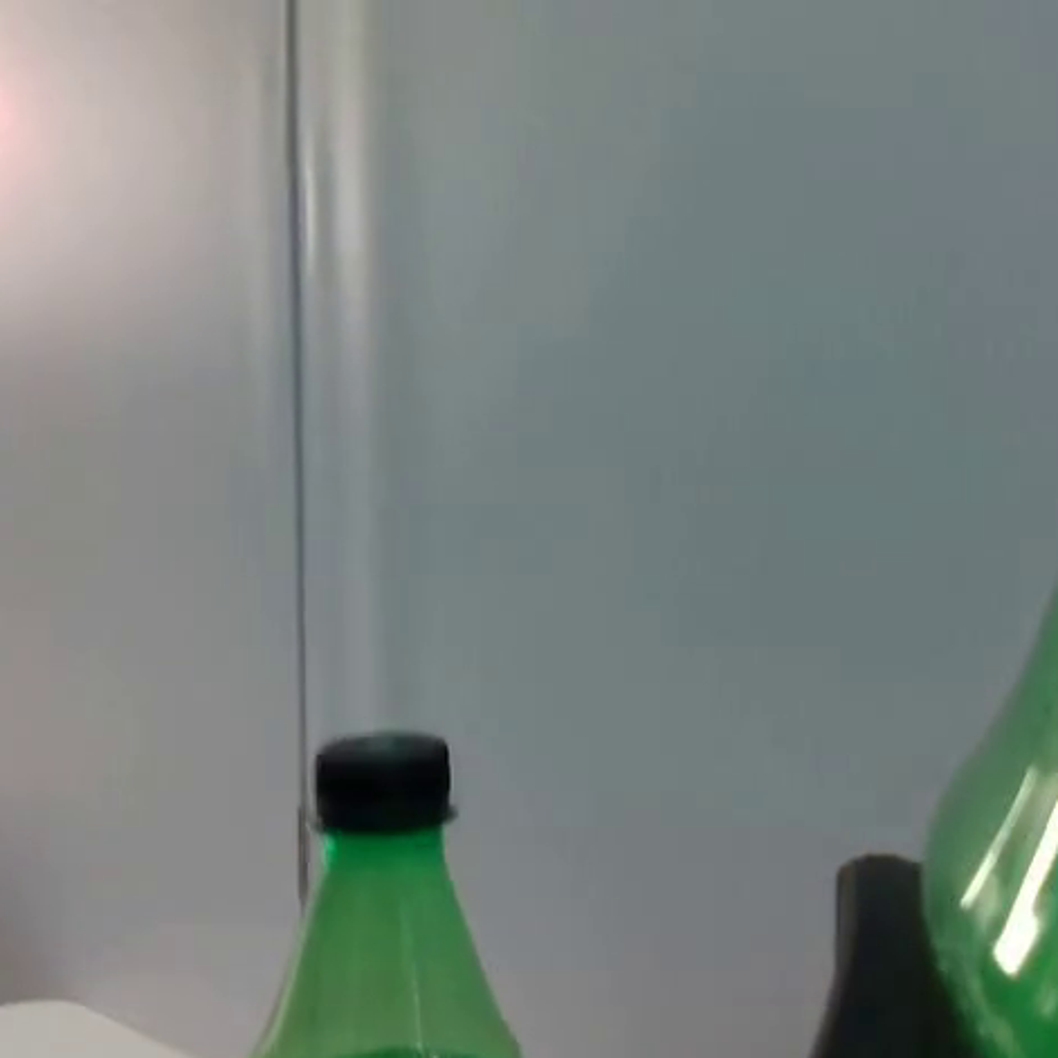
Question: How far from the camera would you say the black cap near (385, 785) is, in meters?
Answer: 0.29 m

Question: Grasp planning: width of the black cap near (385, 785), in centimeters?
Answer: 3 cm

